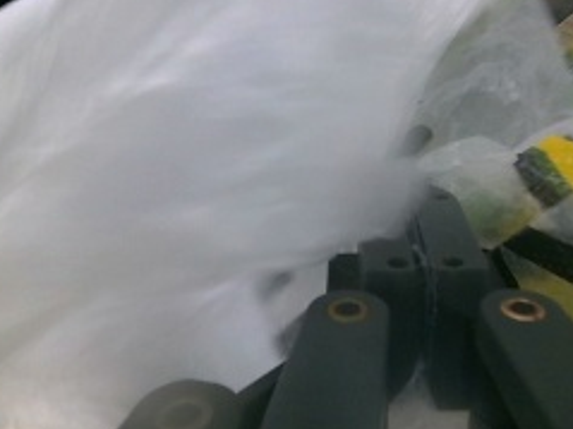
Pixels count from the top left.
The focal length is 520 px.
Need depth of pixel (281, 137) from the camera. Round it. 16 centimeters
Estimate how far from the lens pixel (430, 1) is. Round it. 15 centimeters
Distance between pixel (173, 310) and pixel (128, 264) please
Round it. 2 centimeters
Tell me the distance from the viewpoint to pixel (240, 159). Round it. 16 centimeters
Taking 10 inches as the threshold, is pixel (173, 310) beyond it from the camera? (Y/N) N
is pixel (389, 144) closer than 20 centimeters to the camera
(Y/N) Y
